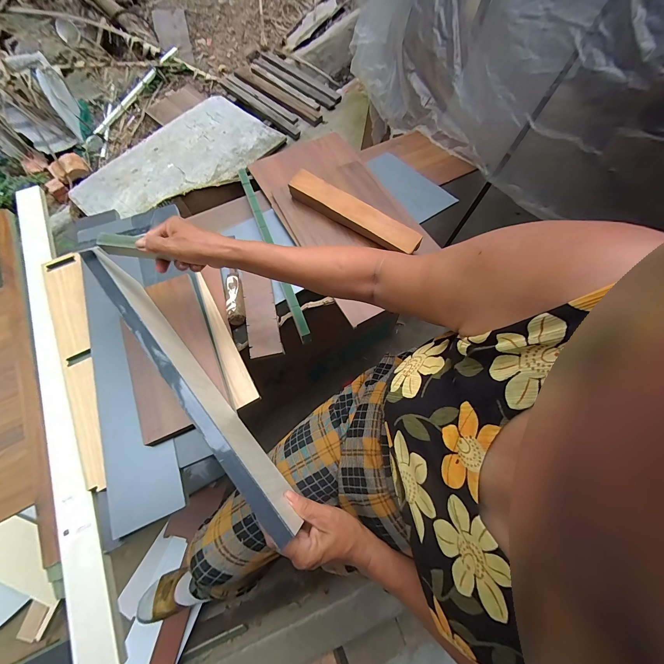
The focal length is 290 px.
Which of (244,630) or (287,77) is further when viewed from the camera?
(287,77)

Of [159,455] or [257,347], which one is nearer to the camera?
[159,455]

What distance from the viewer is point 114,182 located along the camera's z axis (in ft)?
4.297

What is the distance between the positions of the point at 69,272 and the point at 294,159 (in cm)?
53.9

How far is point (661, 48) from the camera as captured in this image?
1.340ft

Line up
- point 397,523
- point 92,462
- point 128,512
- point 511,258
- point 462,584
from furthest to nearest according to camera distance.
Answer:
point 92,462, point 128,512, point 397,523, point 462,584, point 511,258

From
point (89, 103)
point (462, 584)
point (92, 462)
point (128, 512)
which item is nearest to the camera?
point (462, 584)

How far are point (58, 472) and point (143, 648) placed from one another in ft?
2.205

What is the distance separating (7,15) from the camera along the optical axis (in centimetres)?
143.2

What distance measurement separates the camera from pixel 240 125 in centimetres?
145.4

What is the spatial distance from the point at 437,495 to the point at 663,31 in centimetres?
68.2

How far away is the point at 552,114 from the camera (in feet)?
1.758

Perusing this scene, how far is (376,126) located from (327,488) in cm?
129.4

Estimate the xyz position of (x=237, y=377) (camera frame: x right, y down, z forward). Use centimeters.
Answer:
(-15.9, 7.7, 49.8)

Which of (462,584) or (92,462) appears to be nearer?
(462,584)

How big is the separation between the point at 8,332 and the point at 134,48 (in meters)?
1.841

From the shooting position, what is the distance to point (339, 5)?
1733 mm

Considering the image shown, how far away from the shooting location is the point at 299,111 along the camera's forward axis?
149.2 cm

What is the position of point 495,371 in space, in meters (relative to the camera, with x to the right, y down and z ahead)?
(0.124, 0.030, 0.222)

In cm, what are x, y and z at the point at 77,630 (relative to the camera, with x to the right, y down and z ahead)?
(-32.1, 37.6, 37.1)

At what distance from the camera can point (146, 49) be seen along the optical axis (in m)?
1.541

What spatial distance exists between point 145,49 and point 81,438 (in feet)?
6.735

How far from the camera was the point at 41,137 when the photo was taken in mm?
1294
